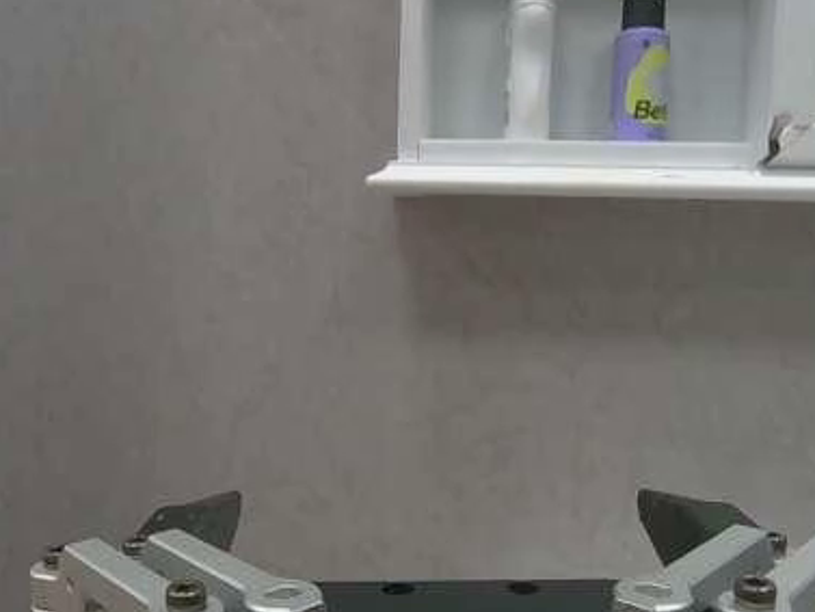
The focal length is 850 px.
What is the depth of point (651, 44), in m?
0.667
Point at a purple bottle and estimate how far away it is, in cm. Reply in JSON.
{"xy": [640, 96], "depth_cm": 67.3}
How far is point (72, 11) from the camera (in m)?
0.791
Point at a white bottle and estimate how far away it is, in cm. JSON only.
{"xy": [535, 7], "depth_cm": 67.4}
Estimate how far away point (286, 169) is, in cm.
77.8
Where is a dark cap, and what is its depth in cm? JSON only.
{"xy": [645, 9], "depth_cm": 67.0}
